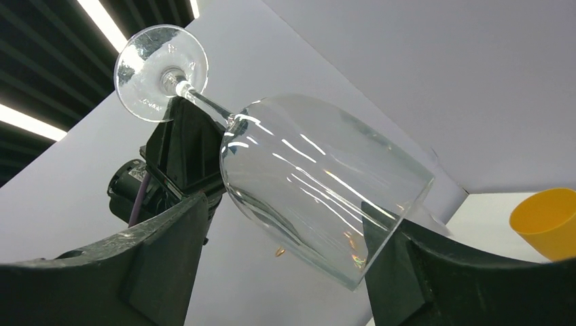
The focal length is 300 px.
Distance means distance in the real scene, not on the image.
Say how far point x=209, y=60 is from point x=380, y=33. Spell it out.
Forty-six centimetres
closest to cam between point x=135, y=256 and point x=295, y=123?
Point x=135, y=256
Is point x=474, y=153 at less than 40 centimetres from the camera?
No
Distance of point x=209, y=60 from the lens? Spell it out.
Eighty-three centimetres
